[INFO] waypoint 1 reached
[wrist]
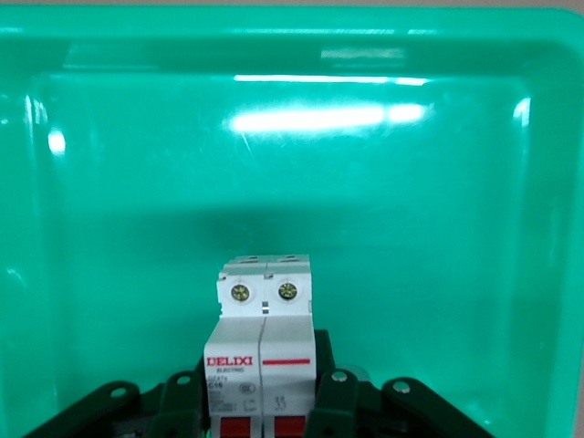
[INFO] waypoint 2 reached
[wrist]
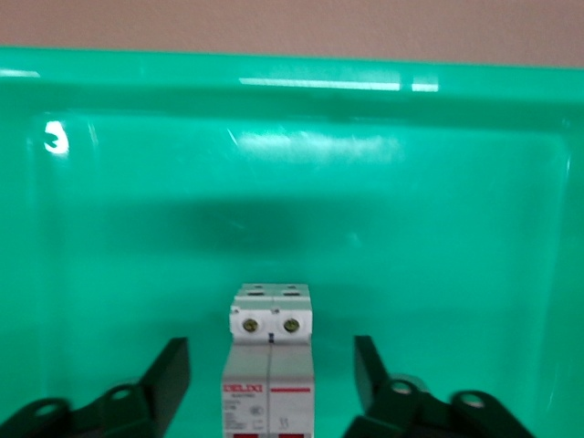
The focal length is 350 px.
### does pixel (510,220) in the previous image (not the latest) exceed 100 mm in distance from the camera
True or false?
True

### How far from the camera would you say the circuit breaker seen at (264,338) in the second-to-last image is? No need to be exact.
118 mm

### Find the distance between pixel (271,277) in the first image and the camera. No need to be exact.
134 mm

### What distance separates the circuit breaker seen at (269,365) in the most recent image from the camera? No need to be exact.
141 mm

